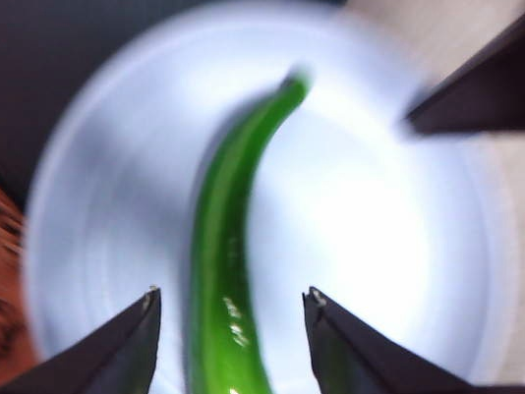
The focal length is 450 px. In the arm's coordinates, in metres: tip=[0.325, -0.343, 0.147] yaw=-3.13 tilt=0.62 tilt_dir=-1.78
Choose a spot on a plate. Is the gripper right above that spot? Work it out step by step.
Plate: pixel (365, 223)
Spot straight below the gripper: (202, 312)
Gap right in the picture ≈ 0.095 m
Gap up in the picture ≈ 0.050 m
Picture right, in the arm's axes = (cos(yaw), sin(yaw)) = (cos(-3.13), sin(-3.13)) = (-1.000, -0.012)
Picture up, in the arm's axes = (-sin(yaw), cos(yaw)) = (0.012, -1.000)
Move = gap right × picture right + gap up × picture up = 0.095 × (-1.000, -0.012) + 0.050 × (0.012, -1.000) = (-0.094, -0.051) m
New position = tip + move = (0.325, -0.343) + (-0.094, -0.051) = (0.231, -0.394) m
Length of the move = √((-0.094)² + (-0.051)²) = 0.107 m
Lined up (within 0.02 m)? 0.107 ≥ 0.02, so no
